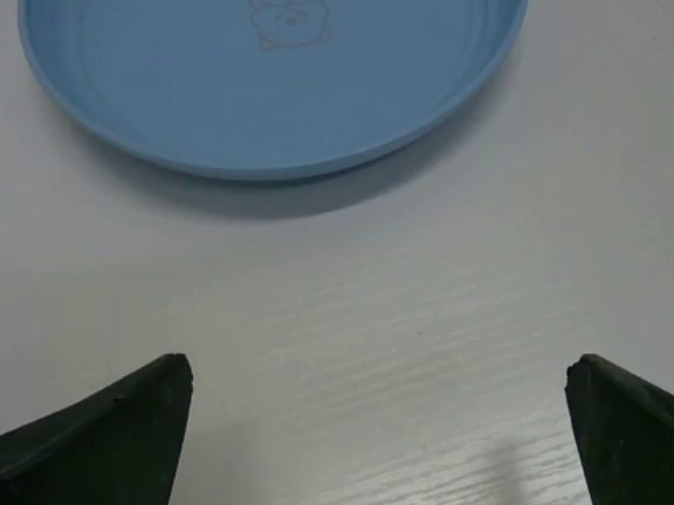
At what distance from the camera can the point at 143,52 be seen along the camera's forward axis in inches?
10.64

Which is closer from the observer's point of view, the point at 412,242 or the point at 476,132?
the point at 412,242

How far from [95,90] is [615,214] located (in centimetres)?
20.3

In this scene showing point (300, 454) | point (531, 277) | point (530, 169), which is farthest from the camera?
point (530, 169)

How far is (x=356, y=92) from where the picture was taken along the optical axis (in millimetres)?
253

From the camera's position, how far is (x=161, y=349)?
212mm

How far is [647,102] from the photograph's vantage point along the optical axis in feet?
0.810

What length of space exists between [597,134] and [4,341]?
0.743ft

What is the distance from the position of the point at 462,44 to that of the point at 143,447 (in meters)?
0.205

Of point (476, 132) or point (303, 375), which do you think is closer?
point (303, 375)

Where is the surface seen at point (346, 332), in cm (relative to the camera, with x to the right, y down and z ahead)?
(0.3, 2.6, 21.0)

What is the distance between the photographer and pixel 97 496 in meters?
0.102

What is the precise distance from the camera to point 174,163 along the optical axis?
0.728ft

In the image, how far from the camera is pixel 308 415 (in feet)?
0.648

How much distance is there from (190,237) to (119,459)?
12.8 centimetres

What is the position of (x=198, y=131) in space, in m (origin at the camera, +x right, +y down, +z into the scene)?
(-0.052, -0.046, 0.249)

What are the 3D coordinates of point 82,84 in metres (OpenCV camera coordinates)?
(-0.098, -0.065, 0.255)

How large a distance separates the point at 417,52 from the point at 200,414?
164mm

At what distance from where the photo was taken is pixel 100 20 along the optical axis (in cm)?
27.8

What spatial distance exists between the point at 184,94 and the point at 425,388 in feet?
0.494

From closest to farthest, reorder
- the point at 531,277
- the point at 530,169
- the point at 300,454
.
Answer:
the point at 300,454
the point at 531,277
the point at 530,169

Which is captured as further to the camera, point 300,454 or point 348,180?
point 348,180

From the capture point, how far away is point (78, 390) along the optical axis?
0.208 meters
